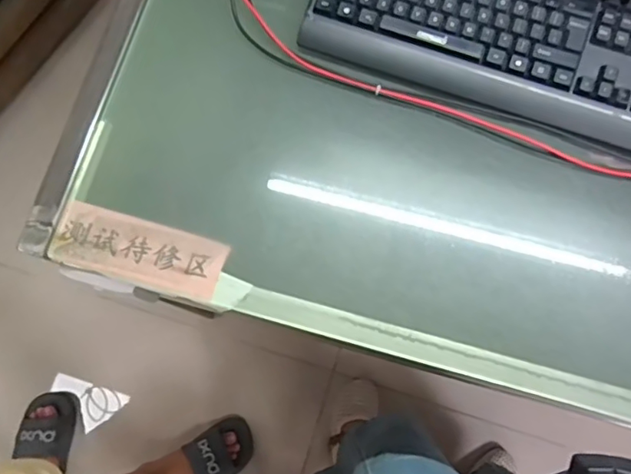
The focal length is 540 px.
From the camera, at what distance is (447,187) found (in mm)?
586

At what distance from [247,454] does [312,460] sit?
148 millimetres

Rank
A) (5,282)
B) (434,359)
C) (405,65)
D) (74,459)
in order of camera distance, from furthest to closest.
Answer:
(5,282) > (74,459) > (405,65) > (434,359)

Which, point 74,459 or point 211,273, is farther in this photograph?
point 74,459

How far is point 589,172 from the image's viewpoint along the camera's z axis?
55.8 centimetres

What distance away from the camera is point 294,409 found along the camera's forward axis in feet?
4.105

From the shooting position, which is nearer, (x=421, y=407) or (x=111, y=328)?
(x=421, y=407)

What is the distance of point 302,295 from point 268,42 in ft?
0.926

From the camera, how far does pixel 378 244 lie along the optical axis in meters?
0.552

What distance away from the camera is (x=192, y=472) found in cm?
112.3

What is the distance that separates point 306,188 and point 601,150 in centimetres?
31.0

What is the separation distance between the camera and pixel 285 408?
125.8 centimetres

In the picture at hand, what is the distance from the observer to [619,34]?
0.551 meters

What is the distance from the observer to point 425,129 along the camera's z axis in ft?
1.901

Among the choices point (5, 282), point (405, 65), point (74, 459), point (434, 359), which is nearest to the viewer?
point (434, 359)

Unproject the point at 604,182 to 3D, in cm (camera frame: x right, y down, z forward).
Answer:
(30.2, -5.6, 55.5)

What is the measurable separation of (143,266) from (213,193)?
10.5 cm

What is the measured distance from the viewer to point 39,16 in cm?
127.8

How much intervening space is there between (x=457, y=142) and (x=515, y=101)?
7.3cm

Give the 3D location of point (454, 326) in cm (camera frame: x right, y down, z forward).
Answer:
(14.2, 9.1, 54.1)

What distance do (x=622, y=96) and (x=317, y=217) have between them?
13.19 inches

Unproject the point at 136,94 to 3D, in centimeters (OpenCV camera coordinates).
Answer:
(-19.1, -15.2, 59.6)

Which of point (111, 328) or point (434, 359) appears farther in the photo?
point (111, 328)
